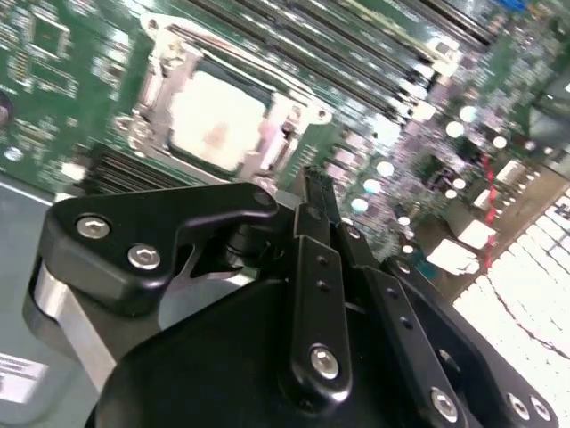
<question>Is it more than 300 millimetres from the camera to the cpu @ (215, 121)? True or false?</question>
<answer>false</answer>
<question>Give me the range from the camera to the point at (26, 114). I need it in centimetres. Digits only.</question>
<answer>19.1</answer>
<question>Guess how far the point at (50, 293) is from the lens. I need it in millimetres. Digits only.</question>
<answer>75</answer>
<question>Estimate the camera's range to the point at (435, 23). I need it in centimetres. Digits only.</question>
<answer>16.5</answer>
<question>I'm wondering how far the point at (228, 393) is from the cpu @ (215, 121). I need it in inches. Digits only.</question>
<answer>5.8</answer>
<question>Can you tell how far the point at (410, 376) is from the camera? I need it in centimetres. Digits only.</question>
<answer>7.0</answer>
